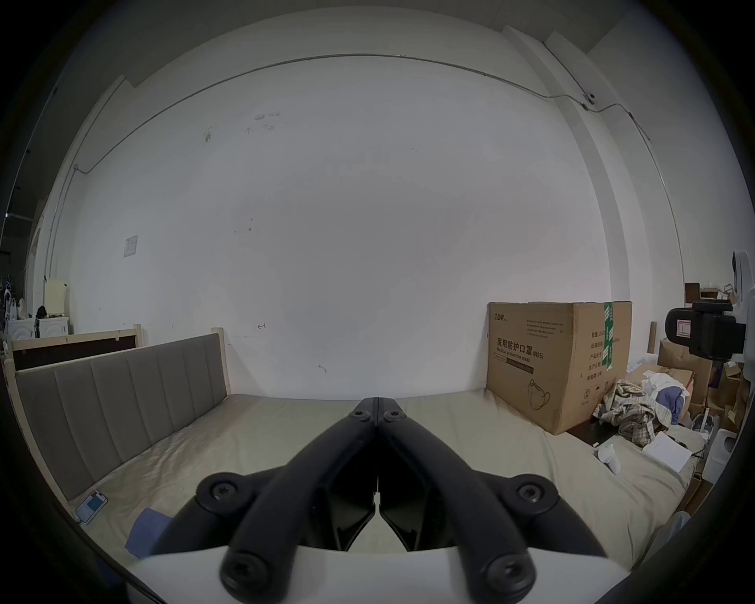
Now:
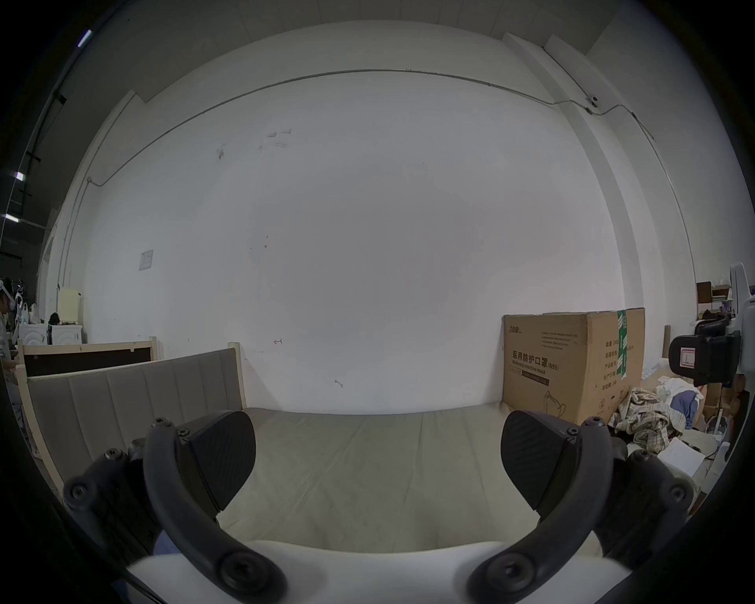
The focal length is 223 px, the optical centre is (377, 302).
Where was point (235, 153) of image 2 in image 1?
[222, 136]
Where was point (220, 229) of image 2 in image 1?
[204, 212]
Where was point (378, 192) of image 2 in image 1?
[365, 176]
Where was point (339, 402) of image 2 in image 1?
[323, 387]
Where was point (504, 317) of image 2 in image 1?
[489, 305]
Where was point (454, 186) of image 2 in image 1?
[443, 172]
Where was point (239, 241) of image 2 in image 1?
[223, 224]
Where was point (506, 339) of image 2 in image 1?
[491, 326]
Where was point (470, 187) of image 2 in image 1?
[459, 174]
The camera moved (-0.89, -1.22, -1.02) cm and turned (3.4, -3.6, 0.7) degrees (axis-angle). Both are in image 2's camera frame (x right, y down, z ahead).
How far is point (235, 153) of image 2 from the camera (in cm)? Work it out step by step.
Same point in image 1: (222, 136)
Lens distortion: too large to triangulate
Depth: about 122.9 cm
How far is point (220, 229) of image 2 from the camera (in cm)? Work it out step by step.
Same point in image 1: (204, 212)
Lens distortion: too large to triangulate
Depth: about 119.0 cm
